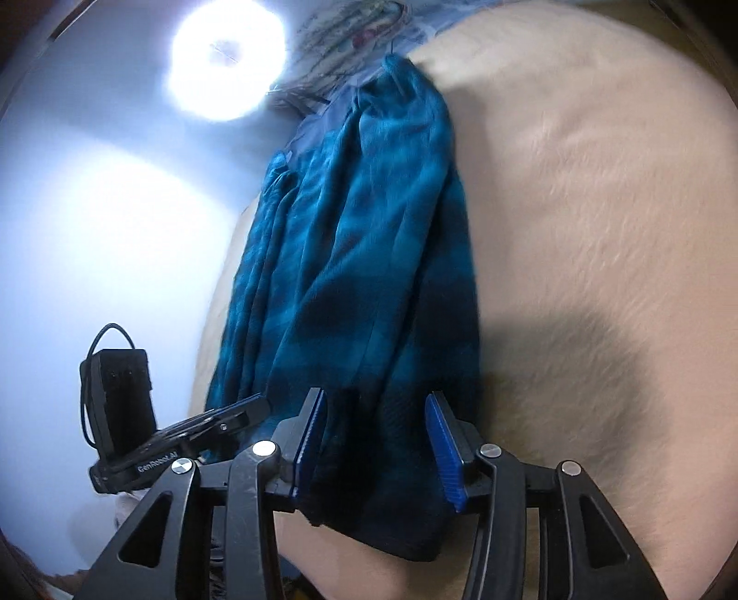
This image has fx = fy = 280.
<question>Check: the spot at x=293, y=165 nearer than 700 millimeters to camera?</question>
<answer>yes</answer>
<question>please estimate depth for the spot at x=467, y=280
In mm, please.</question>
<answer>153 millimeters</answer>
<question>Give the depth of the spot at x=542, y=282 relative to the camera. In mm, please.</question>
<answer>125 millimeters</answer>
